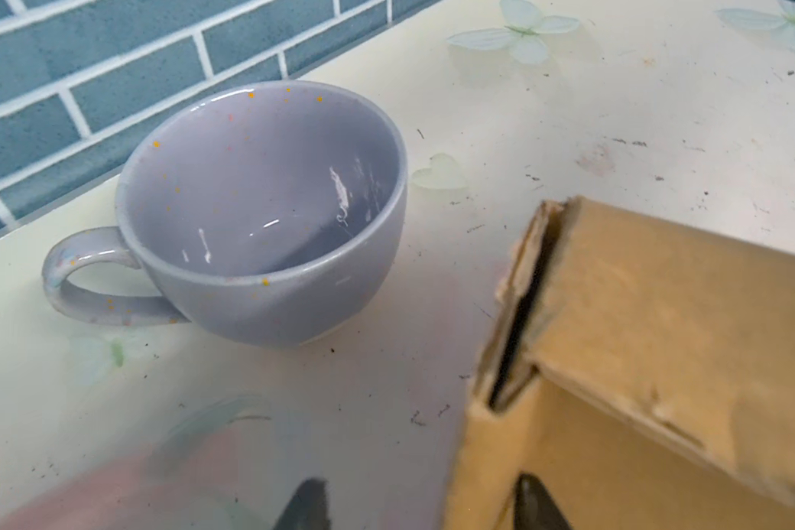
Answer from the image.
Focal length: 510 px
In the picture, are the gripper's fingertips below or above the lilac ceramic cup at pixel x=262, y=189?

below

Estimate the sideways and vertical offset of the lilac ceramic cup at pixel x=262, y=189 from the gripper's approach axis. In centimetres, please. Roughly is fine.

8 left and 4 down

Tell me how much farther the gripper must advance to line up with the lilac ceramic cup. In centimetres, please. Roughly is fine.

19

